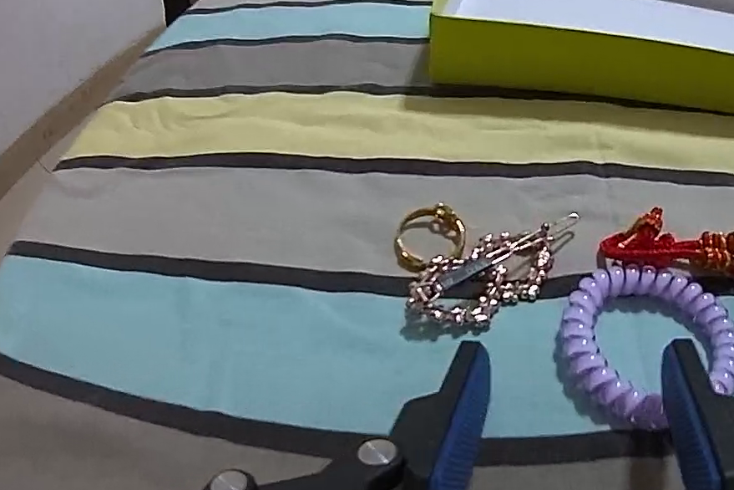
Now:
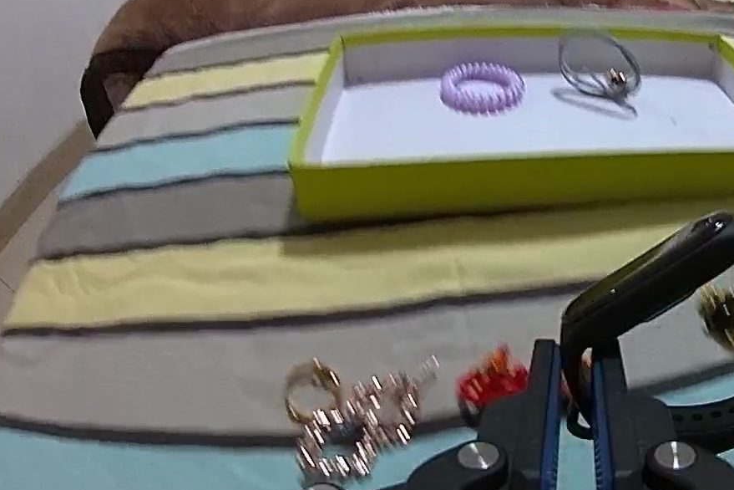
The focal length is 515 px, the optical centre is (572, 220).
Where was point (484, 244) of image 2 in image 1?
[624, 127]
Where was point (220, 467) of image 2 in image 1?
[305, 306]
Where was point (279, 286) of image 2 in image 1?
[400, 135]
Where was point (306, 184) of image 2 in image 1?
[442, 36]
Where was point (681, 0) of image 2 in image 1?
out of view
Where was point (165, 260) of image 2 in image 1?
[267, 103]
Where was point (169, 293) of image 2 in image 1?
[268, 132]
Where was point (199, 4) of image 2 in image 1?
out of view
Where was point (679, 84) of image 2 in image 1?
out of view
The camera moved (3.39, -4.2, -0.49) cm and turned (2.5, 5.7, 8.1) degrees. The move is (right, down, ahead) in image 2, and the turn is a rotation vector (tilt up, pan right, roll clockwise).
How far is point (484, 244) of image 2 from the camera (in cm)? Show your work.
In image 1: (624, 127)
Lens distortion: small
Without the rotation = (624, 127) rotated by (-2.5, -5.7, -8.1) degrees = (561, 148)
Shift in y = 148 - 244 = -96 px
Pixels from centre = 148 - 220 = -72 px
Depth = (focal length × move down - pixels from centre × move ahead) / shift = (515 × (-4.2) - (-72) × (-0.49)) / (-96) = (-2163 - 35.28) / (-96) = -2198.28 / (-96) = 22.9 cm
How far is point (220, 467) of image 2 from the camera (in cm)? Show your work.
In image 1: (305, 306)
Lens distortion: too large to triangulate
Estimated depth ≈ 13.1 cm
